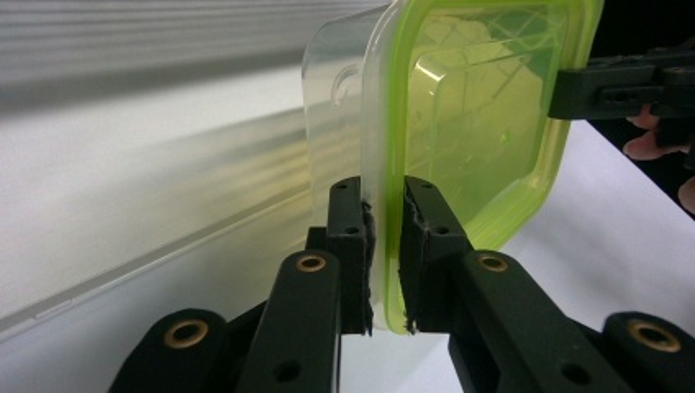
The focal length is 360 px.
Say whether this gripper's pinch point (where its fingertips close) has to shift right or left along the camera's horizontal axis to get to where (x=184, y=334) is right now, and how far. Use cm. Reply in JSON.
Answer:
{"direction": "left", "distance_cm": 3.7}

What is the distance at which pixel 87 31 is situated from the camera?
17.5 centimetres

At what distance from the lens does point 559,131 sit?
0.192 meters

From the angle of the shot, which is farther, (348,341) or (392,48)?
(348,341)

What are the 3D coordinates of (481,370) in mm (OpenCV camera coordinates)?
(24, 32, 65)

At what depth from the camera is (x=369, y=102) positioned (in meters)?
0.090

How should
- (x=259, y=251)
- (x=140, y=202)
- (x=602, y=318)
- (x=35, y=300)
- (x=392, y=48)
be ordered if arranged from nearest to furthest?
(x=392, y=48) < (x=35, y=300) < (x=140, y=202) < (x=259, y=251) < (x=602, y=318)

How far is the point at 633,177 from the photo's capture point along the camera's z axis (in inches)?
15.89

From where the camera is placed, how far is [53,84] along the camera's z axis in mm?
151

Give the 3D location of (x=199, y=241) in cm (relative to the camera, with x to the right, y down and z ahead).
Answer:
(-6.3, 1.9, 15.1)

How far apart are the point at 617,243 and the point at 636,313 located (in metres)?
0.307

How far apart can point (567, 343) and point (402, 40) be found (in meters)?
0.070

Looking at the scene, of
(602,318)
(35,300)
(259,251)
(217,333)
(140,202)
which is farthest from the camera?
(602,318)

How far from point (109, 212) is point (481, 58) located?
0.560ft

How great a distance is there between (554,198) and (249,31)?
273 mm

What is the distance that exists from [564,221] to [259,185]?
0.251m

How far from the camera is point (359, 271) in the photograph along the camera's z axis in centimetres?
7.8

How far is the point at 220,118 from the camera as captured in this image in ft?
0.589

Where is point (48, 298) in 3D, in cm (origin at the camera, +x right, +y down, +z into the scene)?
(-9.4, 3.2, 11.1)

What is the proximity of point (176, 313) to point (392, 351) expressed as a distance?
126 mm

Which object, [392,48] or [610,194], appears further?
[610,194]

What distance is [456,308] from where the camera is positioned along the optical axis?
0.077m

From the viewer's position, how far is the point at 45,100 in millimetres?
146

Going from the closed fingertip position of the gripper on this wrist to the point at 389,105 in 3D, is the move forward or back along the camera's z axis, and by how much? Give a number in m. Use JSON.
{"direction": "back", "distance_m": 0.025}

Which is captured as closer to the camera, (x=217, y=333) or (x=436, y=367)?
(x=217, y=333)

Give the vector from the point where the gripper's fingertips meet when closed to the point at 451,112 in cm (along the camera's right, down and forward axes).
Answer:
(3.8, -4.7, 5.1)

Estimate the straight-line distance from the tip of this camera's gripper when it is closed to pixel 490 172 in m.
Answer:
0.106
